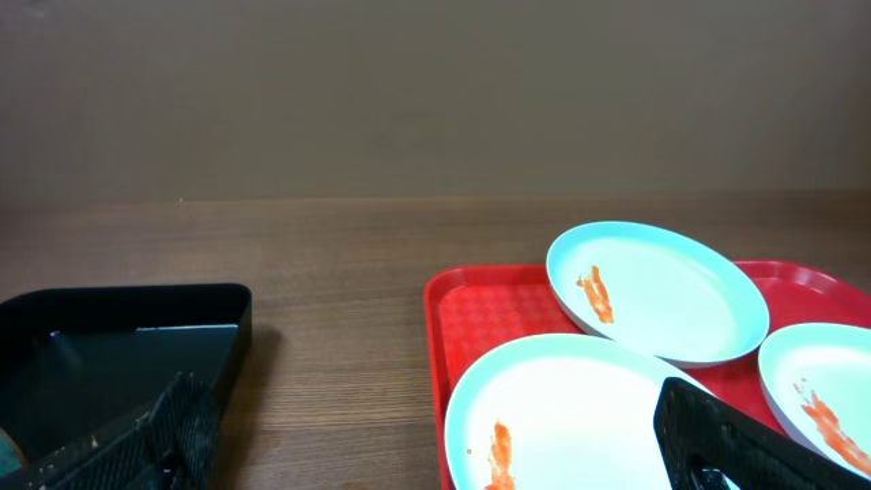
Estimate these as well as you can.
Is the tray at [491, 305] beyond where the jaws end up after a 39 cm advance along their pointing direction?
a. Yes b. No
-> b
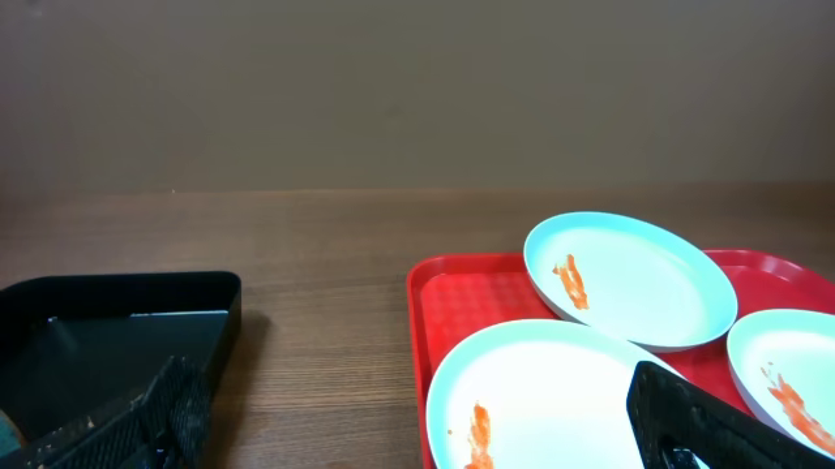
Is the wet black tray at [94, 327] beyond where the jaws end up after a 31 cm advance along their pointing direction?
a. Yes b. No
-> b
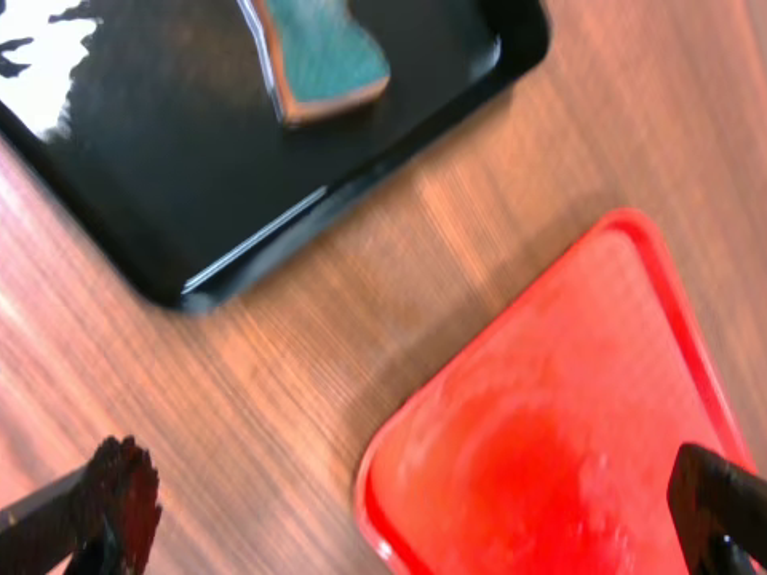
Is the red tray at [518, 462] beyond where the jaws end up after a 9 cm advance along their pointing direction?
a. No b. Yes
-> b
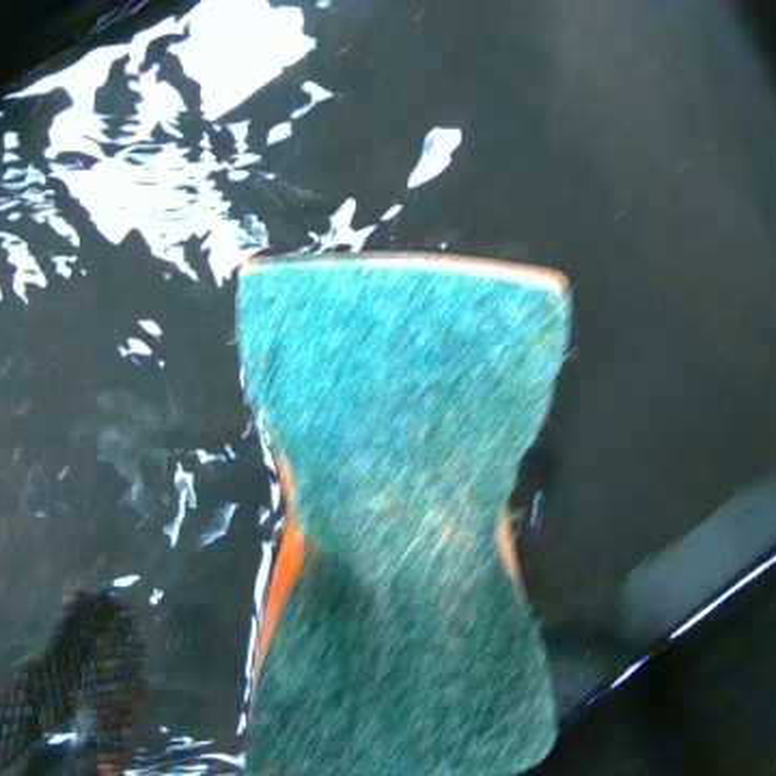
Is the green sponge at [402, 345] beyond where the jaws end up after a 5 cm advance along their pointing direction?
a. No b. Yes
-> a
